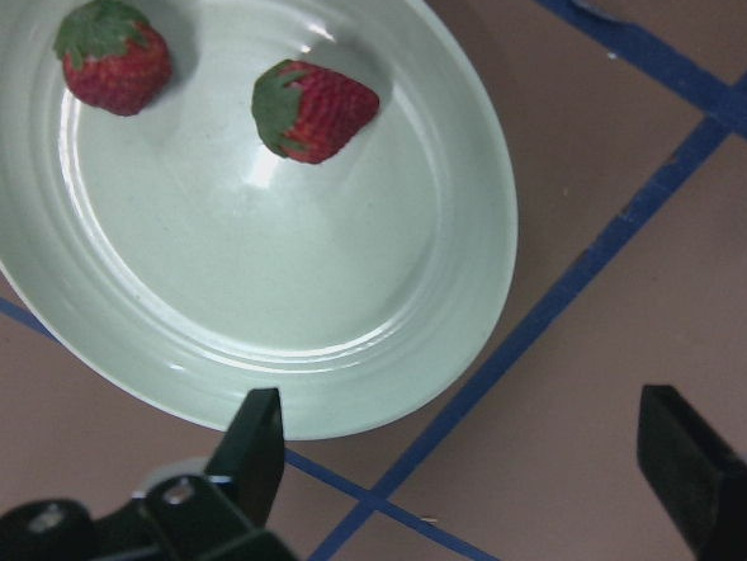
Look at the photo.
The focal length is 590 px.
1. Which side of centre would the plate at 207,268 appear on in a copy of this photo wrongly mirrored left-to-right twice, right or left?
left
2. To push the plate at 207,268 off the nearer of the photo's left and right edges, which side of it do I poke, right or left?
right
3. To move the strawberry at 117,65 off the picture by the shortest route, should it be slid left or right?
left
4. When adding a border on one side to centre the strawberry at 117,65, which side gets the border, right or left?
left
